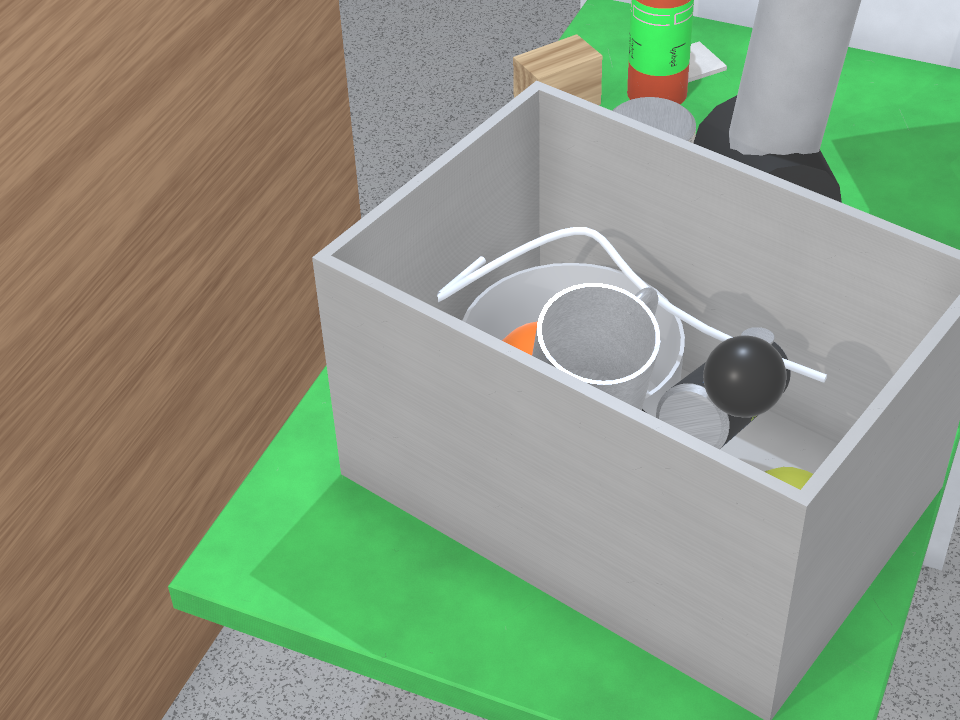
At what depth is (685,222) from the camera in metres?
1.201

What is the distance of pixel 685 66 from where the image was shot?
5.088ft

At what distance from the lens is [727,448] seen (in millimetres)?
1237

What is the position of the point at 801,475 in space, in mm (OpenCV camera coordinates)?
(226, 81, 1117)

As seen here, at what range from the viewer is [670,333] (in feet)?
4.024

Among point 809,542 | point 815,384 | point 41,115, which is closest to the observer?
point 809,542

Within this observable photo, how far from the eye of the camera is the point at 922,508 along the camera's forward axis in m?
1.179

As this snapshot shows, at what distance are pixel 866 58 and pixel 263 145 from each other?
677 millimetres

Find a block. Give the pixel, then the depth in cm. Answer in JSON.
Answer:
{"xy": [561, 68], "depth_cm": 152.7}

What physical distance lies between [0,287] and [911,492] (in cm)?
81.2

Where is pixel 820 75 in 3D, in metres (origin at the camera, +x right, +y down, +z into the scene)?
(0.257, -0.215, 1.197)

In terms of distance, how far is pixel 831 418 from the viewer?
1225mm

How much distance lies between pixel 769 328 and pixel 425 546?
31.0 centimetres

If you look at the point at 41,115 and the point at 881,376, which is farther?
the point at 41,115

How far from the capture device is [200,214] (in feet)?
5.669

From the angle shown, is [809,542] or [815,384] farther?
[815,384]

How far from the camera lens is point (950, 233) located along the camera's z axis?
142.1cm

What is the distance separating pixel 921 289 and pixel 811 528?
242 mm
